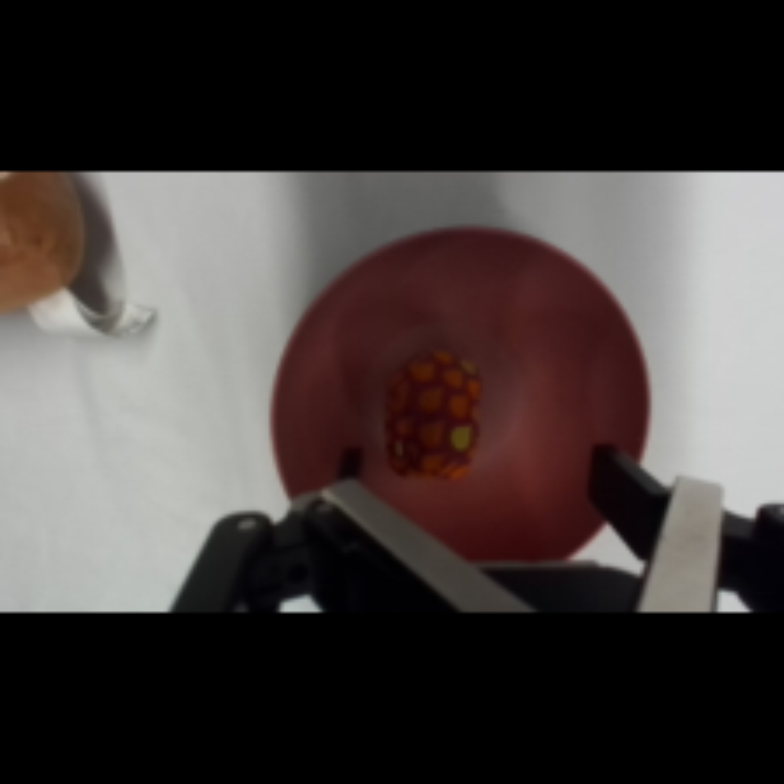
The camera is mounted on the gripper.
Q1. How much jaw opening does the red ball at (435, 418) require?
1: 4 centimeters 2: 9 centimeters 3: 20 centimeters
A1. 1

Q2. Find the distance between the pink bowl at (544, 334) and the red ball at (435, 418).
1: 15 centimeters 2: 52 centimeters 3: 8 centimeters 4: 28 centimeters
A2. 3

